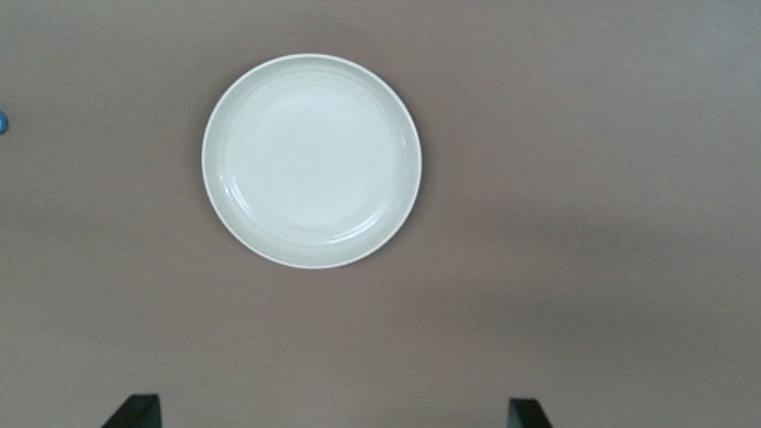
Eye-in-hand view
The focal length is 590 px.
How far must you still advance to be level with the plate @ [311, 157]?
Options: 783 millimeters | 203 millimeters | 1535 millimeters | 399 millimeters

399 millimeters

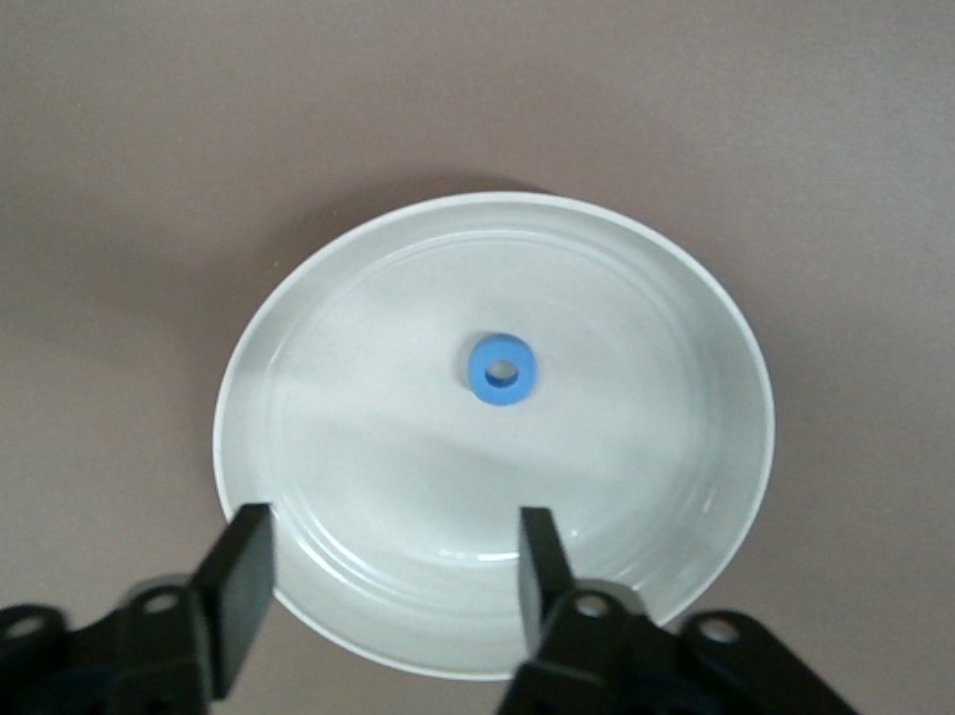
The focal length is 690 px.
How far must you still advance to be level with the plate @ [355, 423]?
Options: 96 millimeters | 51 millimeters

96 millimeters

